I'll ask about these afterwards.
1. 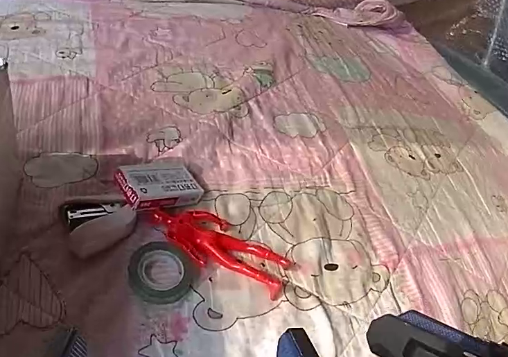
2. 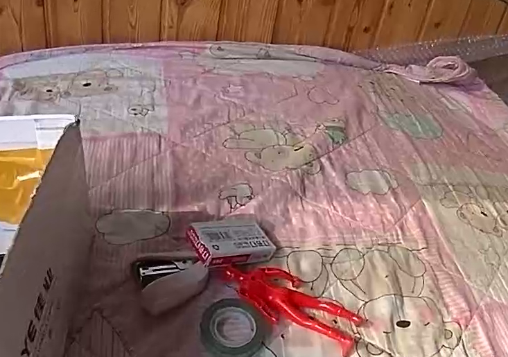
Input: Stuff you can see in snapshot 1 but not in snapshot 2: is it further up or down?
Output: down
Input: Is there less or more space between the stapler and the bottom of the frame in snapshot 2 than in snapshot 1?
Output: less
